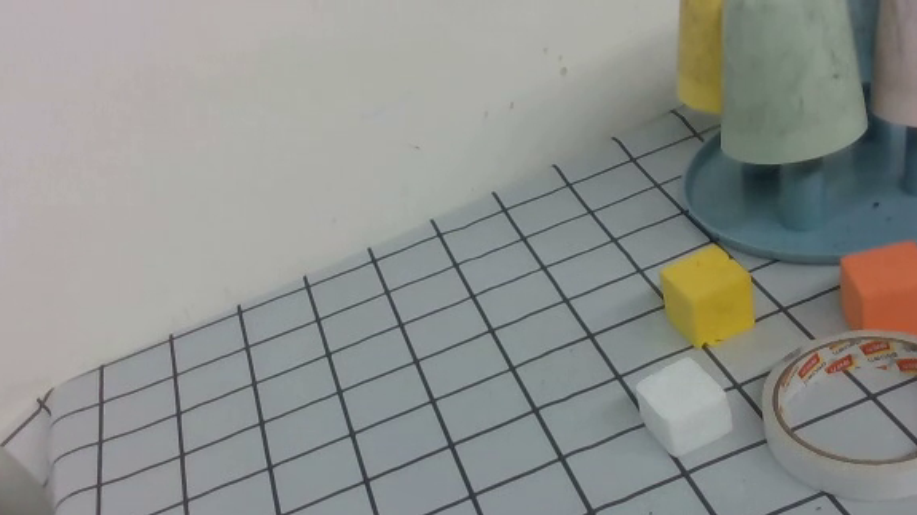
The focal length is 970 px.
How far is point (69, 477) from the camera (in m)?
0.57
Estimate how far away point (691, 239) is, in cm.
58.6
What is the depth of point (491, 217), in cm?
66.1
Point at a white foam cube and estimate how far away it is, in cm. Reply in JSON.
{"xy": [683, 405], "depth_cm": 44.7}
